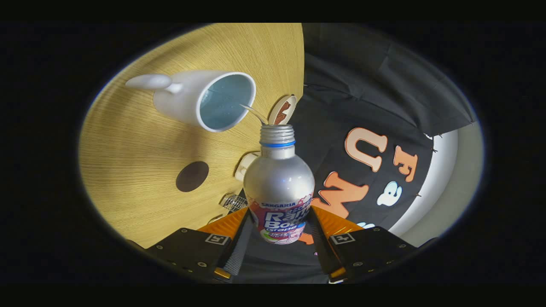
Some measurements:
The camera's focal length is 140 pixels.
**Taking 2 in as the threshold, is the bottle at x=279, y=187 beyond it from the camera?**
yes

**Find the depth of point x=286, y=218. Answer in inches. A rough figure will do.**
4 in

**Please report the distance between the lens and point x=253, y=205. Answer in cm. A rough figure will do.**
12 cm

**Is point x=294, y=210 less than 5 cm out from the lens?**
no

